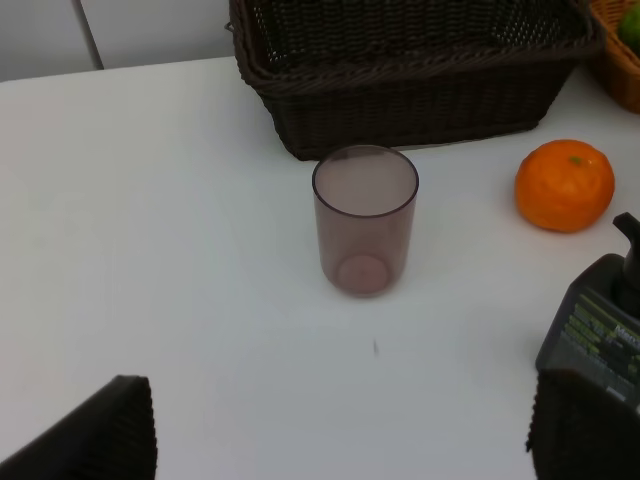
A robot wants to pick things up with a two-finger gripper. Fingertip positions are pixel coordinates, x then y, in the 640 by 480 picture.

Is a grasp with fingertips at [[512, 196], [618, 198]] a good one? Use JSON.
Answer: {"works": true}

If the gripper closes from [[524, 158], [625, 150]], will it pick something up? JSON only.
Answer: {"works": false, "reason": "slips"}

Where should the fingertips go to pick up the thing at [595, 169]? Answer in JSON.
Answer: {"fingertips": [[505, 172], [621, 207]]}

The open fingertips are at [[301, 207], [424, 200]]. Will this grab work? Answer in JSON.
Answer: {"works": true}

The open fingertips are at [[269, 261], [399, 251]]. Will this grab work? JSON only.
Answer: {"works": false, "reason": "finger_hits_object"}

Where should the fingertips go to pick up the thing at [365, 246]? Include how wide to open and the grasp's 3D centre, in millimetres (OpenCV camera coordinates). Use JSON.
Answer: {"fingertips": [[298, 207], [430, 211]], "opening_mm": 90, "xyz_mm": [30, -19, 413]}

